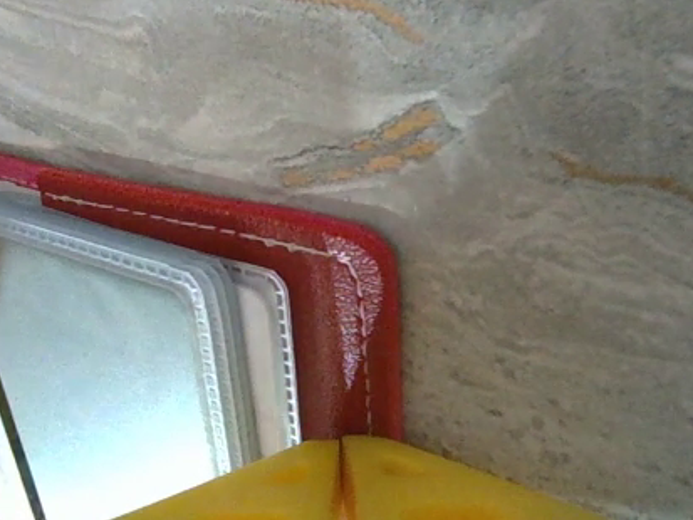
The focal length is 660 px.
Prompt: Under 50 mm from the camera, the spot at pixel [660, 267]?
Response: nope

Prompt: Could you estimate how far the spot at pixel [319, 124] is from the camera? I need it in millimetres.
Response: 75 mm

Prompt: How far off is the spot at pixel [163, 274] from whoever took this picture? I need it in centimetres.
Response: 9 cm

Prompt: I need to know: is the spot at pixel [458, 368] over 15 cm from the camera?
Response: nope

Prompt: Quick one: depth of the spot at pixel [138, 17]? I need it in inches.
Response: 3 in

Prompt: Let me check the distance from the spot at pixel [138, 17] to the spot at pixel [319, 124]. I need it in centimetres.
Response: 3 cm

